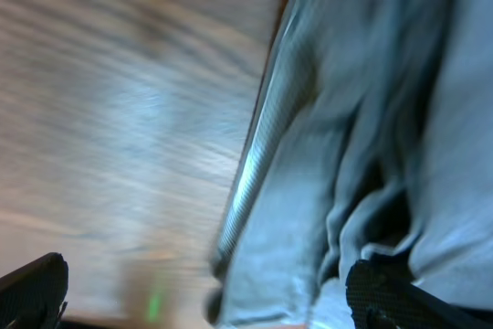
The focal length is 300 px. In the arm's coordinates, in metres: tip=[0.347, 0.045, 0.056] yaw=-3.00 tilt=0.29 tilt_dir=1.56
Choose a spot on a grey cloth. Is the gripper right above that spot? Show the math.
Grey cloth: at (382, 186)
Where the gripper would land: (214, 144)
Gap right in the picture: about 0.084 m
Gap up in the picture: about -0.016 m
Picture right, in the arm's axes = (cos(yaw), sin(yaw)) = (cos(-3.00), sin(-3.00)) = (-0.990, -0.141)
Picture up, in the arm's axes = (-sin(yaw), cos(yaw)) = (0.141, -0.990)
Move = gap right * picture right + gap up * picture up = 0.084 * (-0.990, -0.141) + (-0.016) * (0.141, -0.990) = (-0.085, 0.004) m
Goal = tip + move = (0.347, 0.045) + (-0.085, 0.004) = (0.262, 0.049) m
Length of the move = sqrt((-0.085)^2 + 0.004^2) = 0.085 m
Lined up (within 0.02 m)? 0.085 >= 0.02, so no
